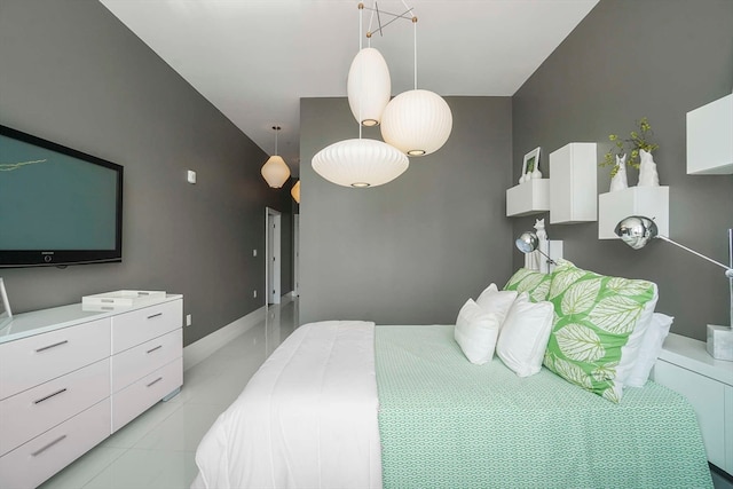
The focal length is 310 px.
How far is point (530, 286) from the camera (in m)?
2.043
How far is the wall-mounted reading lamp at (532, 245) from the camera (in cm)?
231.6
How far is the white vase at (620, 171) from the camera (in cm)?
179.6
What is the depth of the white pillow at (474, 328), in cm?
166.7
